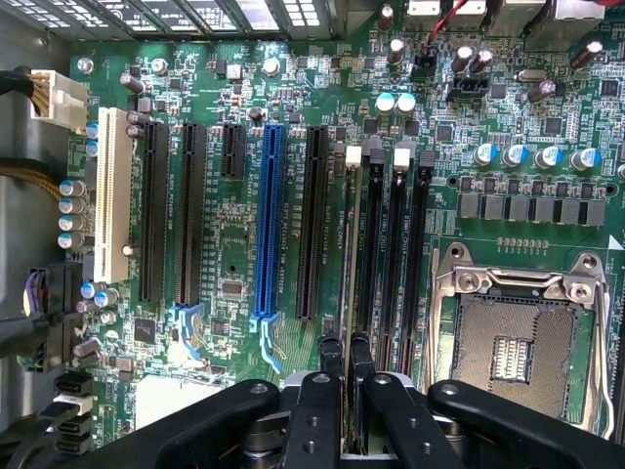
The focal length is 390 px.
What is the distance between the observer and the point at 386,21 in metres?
0.170

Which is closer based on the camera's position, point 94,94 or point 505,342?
point 505,342

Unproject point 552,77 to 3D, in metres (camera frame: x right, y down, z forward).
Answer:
(0.106, -0.071, 0.168)

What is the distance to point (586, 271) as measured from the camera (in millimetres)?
168

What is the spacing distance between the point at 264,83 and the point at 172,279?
11.0cm

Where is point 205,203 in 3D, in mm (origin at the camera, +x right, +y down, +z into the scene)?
(-54, -18, 196)

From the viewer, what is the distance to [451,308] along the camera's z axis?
0.587 ft

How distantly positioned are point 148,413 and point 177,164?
0.129 m

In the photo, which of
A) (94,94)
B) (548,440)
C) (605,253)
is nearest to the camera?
(548,440)

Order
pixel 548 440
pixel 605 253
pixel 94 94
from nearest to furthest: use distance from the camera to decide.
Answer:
pixel 548 440 < pixel 605 253 < pixel 94 94

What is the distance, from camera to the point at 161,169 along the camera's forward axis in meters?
0.193

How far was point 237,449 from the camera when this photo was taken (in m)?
0.096

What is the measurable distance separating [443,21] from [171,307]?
6.77 inches

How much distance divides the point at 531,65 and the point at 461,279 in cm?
10.0

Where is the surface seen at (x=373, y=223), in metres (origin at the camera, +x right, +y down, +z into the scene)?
(0.029, -0.007, 0.180)

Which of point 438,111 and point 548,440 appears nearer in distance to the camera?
point 548,440

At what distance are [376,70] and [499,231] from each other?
93 mm

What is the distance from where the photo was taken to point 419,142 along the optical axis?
0.178 m

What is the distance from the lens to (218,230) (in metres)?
0.196

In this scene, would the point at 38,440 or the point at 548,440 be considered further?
the point at 38,440

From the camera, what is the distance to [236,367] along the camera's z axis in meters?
0.199

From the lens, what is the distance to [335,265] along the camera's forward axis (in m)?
0.187

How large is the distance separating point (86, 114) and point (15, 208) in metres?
0.059
